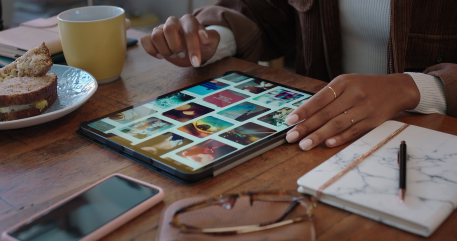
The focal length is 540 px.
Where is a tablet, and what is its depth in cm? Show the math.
Location: (200, 125)
Edges: (80, 133), (313, 93)
Apparent size = √((313 - 80)² + (133 - 93)²) = 236 px
Real size ≈ 28.5 cm
Distance = focal length × real size / apparent size = 540 × 28.5 / 236 = 65.2 cm
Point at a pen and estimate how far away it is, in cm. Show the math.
Location: (402, 170)
Edges: (402, 203), (403, 140)
Apparent size = √((403 - 402)² + (203 - 140)²) = 63 px
Real size ≈ 6.3 cm
Distance = focal length × real size / apparent size = 540 × 6.3 / 63 = 54.0 cm
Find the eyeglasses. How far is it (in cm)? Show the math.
Location: (252, 198)
Edges: (170, 223), (316, 204)
Apparent size = √((316 - 170)² + (223 - 204)²) = 147 px
Real size ≈ 13.4 cm
Distance = focal length × real size / apparent size = 540 × 13.4 / 147 = 49.2 cm
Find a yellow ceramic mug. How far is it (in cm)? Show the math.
Location: (94, 40)
Edges: (78, 8), (114, 79)
Apparent size = √((114 - 78)² + (79 - 8)²) = 80 px
Real size ≈ 12.0 cm
Distance = focal length × real size / apparent size = 540 × 12.0 / 80 = 81.0 cm
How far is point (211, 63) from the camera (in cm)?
90.8
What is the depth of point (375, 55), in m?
1.013
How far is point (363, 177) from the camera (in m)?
0.544
